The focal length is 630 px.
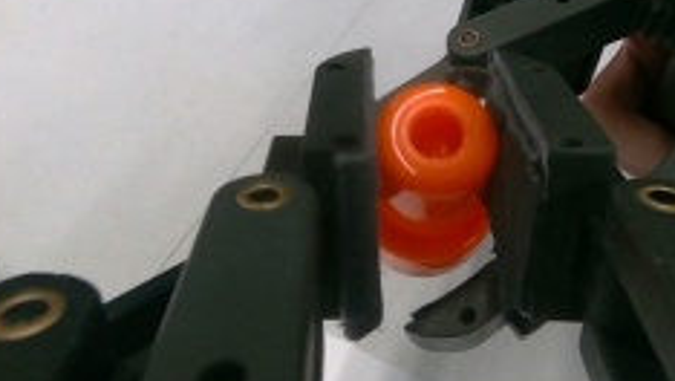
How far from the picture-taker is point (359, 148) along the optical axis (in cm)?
8.3

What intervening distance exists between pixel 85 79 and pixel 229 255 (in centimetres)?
20.4

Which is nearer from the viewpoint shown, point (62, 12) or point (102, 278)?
point (102, 278)

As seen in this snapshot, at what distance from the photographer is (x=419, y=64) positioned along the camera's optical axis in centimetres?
28.7

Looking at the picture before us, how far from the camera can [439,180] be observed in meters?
0.10

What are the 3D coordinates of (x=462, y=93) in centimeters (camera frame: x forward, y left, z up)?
(10.3, -2.1, 1.6)

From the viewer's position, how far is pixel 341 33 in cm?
29.1

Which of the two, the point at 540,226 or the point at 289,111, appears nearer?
the point at 540,226

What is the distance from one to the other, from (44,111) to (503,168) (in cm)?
19.2

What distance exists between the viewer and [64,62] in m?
0.25

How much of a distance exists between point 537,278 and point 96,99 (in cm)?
20.0

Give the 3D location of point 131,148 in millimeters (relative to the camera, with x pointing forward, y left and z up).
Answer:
(231, 73, 15)

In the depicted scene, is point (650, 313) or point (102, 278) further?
point (102, 278)

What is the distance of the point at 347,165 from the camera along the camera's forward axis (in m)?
0.08

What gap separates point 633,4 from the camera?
0.445 feet

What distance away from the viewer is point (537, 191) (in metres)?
0.08

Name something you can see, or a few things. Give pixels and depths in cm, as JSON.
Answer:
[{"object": "orange stamp", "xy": [437, 145], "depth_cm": 10.5}]

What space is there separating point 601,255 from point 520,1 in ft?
0.26
